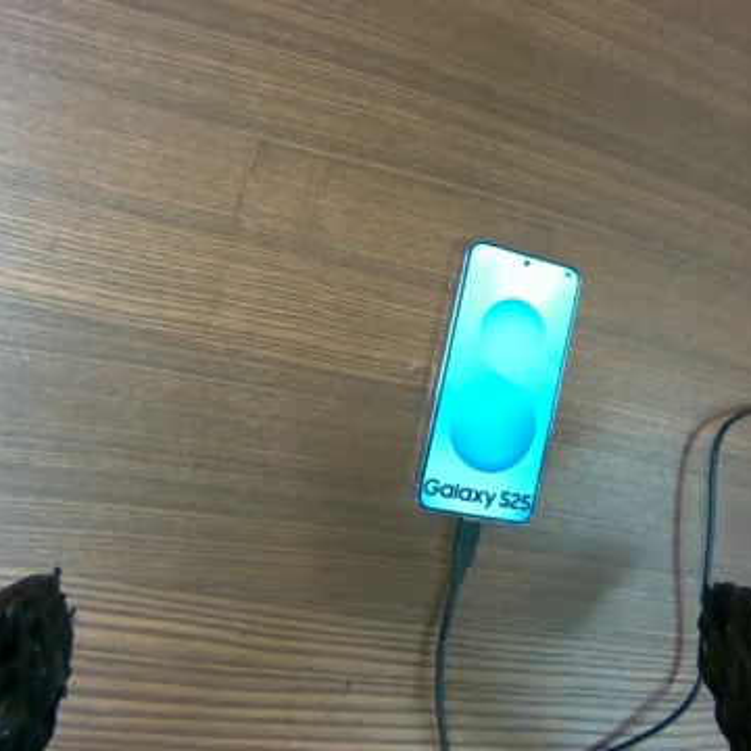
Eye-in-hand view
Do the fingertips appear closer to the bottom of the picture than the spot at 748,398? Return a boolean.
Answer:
true
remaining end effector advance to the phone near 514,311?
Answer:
27.6 centimeters
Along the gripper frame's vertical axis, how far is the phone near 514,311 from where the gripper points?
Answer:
down 5.8 centimeters
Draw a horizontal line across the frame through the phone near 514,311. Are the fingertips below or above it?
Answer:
below
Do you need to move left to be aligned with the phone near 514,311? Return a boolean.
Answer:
false
